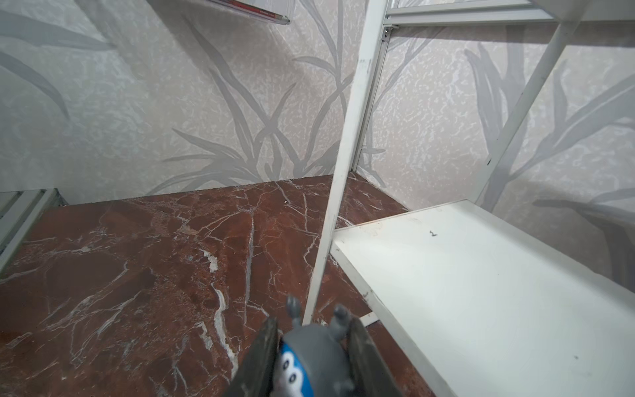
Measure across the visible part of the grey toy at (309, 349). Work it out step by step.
True span ≈ 2.4 cm
Endpoints: (280, 346), (346, 354)
Span in the image = √((346 - 280)² + (354 - 346)²) = 66 px
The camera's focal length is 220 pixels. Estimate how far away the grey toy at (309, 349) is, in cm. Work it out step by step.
Depth = focal length × true span / span in the image = 220 × 2.4 / 66 = 8.0 cm
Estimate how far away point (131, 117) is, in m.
0.443
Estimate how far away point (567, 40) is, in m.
0.189
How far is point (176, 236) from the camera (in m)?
0.377
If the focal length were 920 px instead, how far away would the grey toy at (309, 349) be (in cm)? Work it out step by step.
Depth = focal length × true span / span in the image = 920 × 2.4 / 66 = 33.5 cm
